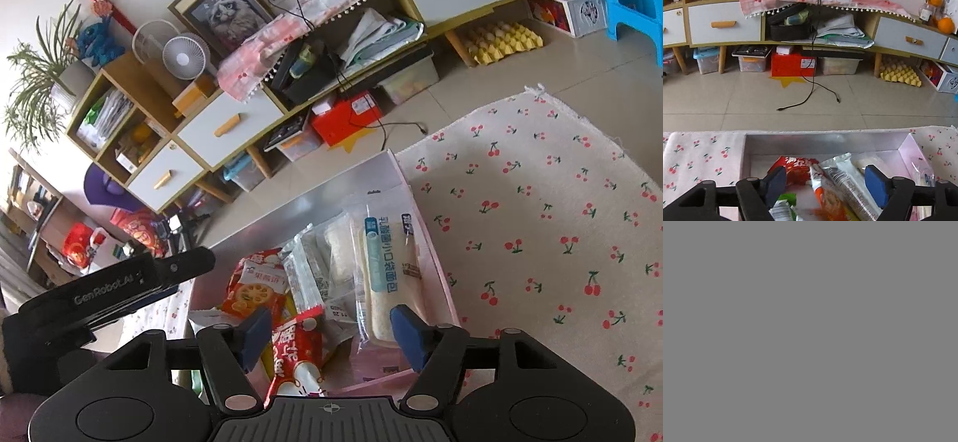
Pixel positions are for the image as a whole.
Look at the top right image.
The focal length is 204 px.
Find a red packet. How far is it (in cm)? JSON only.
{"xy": [796, 167], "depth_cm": 23.4}
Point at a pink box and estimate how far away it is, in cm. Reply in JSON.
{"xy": [914, 149], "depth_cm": 29.0}
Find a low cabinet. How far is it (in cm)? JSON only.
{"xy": [723, 21], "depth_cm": 73.7}
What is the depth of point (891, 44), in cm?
95.5
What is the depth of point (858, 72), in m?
1.14
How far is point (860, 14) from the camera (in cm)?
97.9
